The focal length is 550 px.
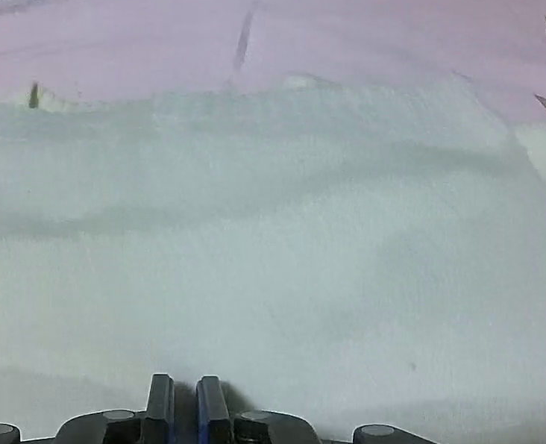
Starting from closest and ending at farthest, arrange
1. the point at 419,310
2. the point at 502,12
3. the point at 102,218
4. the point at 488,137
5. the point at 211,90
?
the point at 419,310 < the point at 102,218 < the point at 488,137 < the point at 211,90 < the point at 502,12

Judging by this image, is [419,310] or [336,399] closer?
[336,399]

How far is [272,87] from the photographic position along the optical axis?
11.06 inches

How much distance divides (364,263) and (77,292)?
0.337 feet

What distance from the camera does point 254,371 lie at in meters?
0.164

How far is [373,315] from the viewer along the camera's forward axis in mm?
177

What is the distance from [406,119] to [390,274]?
0.096m

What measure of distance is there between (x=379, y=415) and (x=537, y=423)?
49 mm

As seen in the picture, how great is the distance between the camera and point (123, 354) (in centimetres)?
17.0

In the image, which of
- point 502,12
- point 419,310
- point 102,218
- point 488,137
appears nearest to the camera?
point 419,310

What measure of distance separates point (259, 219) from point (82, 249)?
0.226 ft

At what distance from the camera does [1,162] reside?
9.93 inches

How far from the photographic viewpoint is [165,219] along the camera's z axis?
214mm

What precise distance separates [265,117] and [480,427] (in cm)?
17.0

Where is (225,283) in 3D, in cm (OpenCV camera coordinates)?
(-1.6, 2.1, 19.0)

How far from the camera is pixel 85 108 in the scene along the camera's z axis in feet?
0.925

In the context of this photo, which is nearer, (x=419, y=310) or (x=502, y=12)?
(x=419, y=310)

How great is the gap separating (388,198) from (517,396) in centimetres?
9.3

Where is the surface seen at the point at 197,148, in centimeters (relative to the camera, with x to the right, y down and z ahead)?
(-3.3, -3.3, 24.7)

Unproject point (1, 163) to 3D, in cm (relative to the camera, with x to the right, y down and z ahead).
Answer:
(-13.4, -3.1, 25.2)

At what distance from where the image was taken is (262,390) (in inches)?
6.26

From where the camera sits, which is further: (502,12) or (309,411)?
(502,12)

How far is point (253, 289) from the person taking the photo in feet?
0.613
